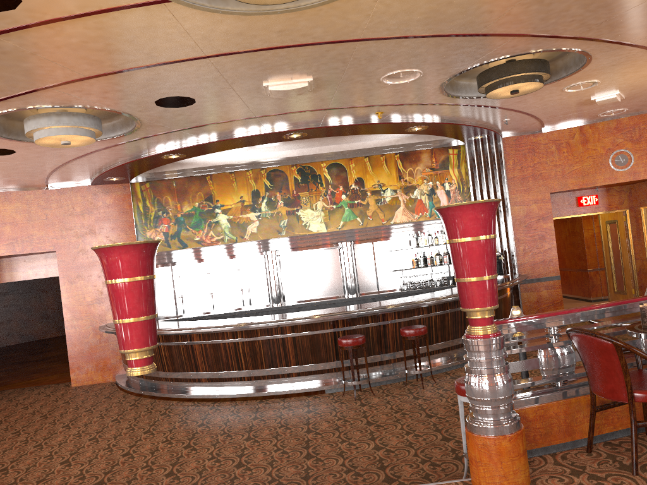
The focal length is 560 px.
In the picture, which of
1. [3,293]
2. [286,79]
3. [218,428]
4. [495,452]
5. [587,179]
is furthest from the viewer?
[3,293]

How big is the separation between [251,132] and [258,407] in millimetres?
3634

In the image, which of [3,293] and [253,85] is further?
[3,293]

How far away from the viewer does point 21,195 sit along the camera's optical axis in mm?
9834

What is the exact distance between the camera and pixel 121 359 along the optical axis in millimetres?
10106

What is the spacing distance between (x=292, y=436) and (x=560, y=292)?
6.55 meters

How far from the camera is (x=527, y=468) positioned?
3.17m

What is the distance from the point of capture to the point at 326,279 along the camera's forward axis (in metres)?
10.6

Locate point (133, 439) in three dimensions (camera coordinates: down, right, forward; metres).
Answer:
(2.14, -2.15, 6.33)

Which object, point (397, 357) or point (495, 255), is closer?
point (495, 255)

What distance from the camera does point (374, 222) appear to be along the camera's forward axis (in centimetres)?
1046

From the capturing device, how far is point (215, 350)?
774cm

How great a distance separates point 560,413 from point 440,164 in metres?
7.43

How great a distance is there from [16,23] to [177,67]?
1411mm

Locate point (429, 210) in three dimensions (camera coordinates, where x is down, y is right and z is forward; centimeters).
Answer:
(-74, 199, 1049)

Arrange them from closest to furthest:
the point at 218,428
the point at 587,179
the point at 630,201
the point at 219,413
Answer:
the point at 218,428 → the point at 219,413 → the point at 587,179 → the point at 630,201

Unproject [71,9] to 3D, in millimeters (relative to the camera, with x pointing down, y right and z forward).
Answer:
(-1567, -1644, 3648)

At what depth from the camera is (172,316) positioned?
1055cm

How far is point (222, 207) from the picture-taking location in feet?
34.1

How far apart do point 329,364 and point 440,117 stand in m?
3.89

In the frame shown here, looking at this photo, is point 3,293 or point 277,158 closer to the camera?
point 277,158

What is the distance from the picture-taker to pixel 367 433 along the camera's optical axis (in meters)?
5.59

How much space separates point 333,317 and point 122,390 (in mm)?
4396
